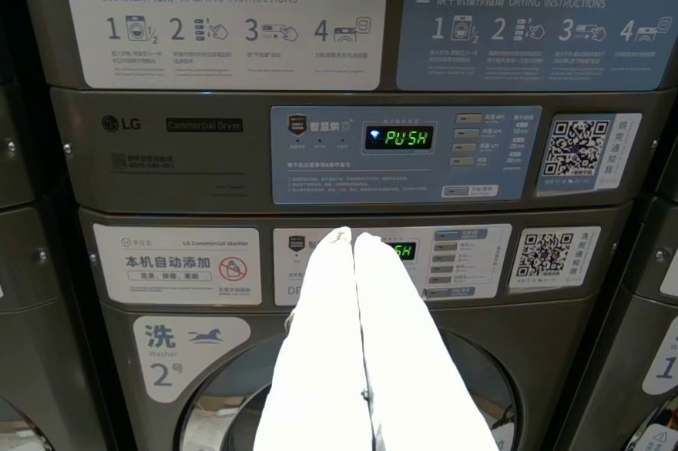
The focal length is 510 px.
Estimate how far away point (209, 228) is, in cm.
57.0
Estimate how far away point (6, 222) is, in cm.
57.4
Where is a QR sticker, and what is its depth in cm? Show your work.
Position in the image: (578, 139)
Edges: (575, 176), (577, 120)
Span in the image = √((577 − 575)² + (176 − 120)²) = 56 px
True span ≈ 6.2 cm
Distance = focal length × true span / span in the image = 510 × 6.2 / 56 = 56.5 cm
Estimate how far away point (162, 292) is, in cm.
61.4
